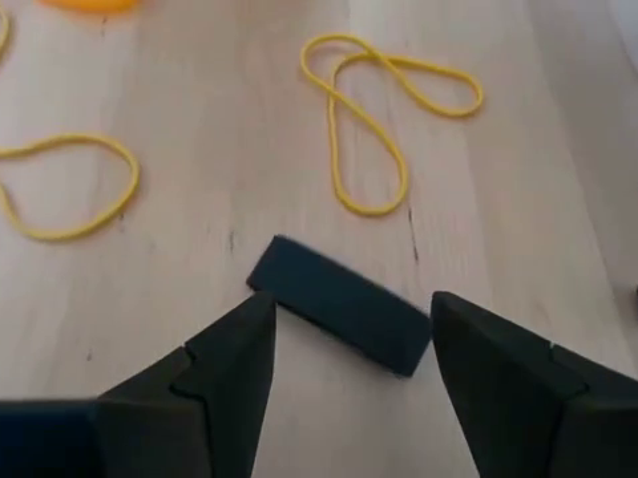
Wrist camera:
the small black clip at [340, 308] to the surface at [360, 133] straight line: 8cm
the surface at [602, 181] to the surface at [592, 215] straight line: 2cm
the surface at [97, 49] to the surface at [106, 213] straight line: 8cm
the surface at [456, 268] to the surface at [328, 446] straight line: 7cm
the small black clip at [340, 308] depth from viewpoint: 13cm
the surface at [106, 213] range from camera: 14cm
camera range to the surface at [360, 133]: 17cm
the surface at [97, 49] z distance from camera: 18cm
